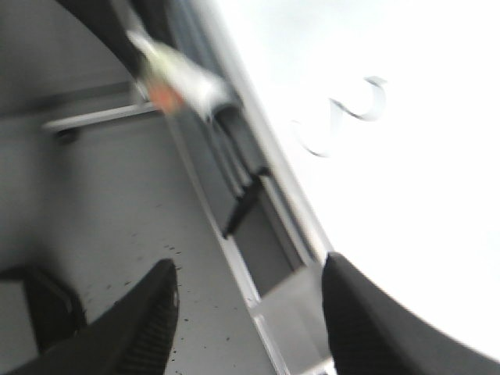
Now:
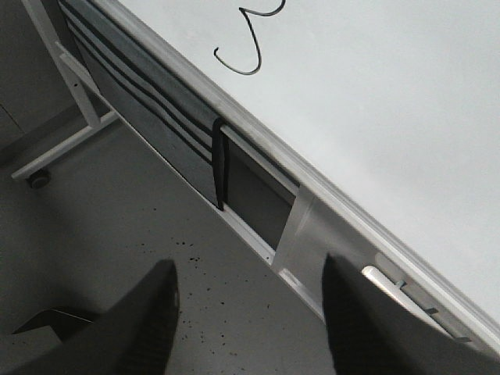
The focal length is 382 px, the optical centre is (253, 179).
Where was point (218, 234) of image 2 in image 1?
[207, 252]
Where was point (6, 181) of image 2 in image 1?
[35, 127]
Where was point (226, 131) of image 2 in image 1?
[266, 182]
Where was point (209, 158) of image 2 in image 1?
[237, 194]
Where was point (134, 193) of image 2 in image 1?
[146, 183]
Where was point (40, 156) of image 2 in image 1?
[76, 116]
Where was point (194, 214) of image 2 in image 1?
[193, 225]
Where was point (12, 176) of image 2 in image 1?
[43, 125]
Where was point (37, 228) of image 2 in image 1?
[45, 180]
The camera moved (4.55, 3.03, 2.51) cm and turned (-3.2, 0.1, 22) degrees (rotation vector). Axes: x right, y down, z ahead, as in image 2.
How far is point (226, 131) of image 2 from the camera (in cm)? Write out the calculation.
Match in image 1: (266, 182)
Lens distortion: small
Without the rotation = (266, 182) rotated by (3.2, -0.1, -22) degrees = (261, 156)
Parallax in x = 261 − 226 = 35 px
Pixels from centre = 261 − 253 = 8 px
Depth = (focal length × move right − pixels from centre × move ahead) / parallax = (382 × 4.55 − 8 × 2.51) / 35 = (1738.1 − 20.08) / 35 = 1718.02 / 35 = 49.1 cm
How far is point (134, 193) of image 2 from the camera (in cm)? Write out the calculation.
Match in image 1: (146, 183)
Lens distortion: small
Without the rotation = (146, 183) rotated by (3.2, -0.1, -22) degrees = (151, 202)
Parallax in x = 151 − 134 = 17 px
Pixels from centre = 151 − 253 = -102 px
Depth = (focal length × move right − pixels from centre × move ahead) / parallax = (382 × 4.55 − (-102) × 2.51) / 17 = (1738.1 − (-256.02)) / 17 = 1994.12 / 17 = 117.3 cm
